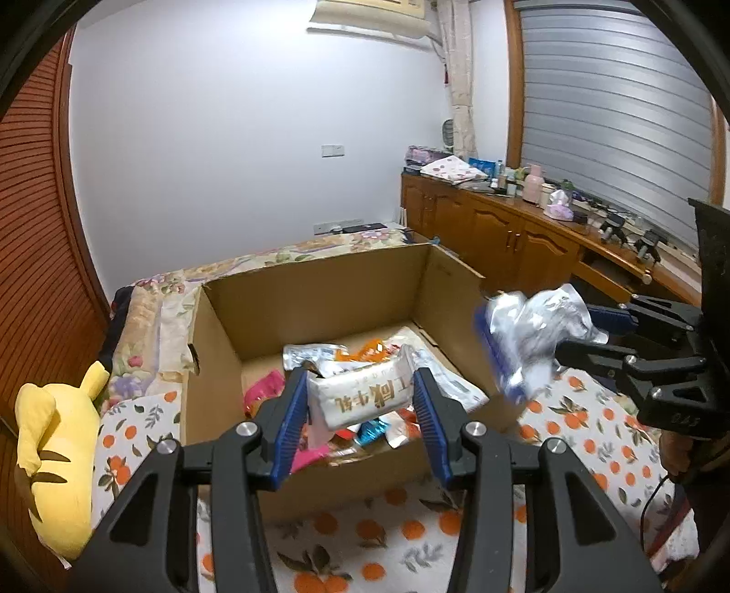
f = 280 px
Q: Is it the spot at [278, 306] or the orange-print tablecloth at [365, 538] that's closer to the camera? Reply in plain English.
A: The orange-print tablecloth at [365, 538].
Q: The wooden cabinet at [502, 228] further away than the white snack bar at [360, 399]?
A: Yes
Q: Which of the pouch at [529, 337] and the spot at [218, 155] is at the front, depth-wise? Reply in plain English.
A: Closer: the pouch at [529, 337]
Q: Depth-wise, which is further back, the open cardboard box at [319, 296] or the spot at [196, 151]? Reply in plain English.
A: The spot at [196, 151] sits farther back.
